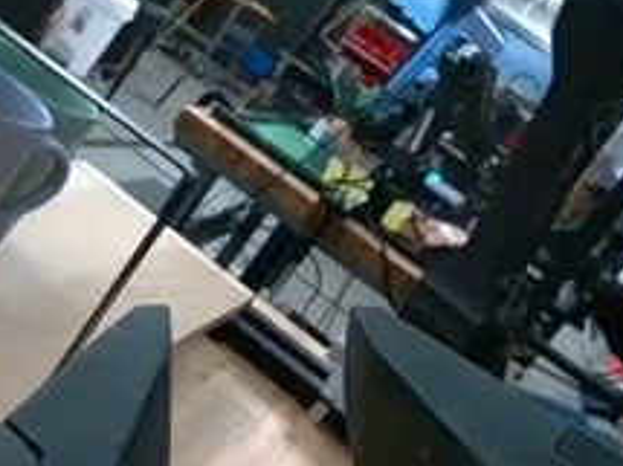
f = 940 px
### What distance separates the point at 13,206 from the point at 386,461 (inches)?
~16.9 in

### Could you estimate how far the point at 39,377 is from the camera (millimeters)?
Around 432 mm.

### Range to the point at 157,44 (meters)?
Approximately 4.500 m.

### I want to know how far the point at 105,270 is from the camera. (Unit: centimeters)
The camera is 60.7 cm from the point at 105,270.

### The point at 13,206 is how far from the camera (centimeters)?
Looks like 48.6 cm.

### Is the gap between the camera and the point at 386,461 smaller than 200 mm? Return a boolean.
True

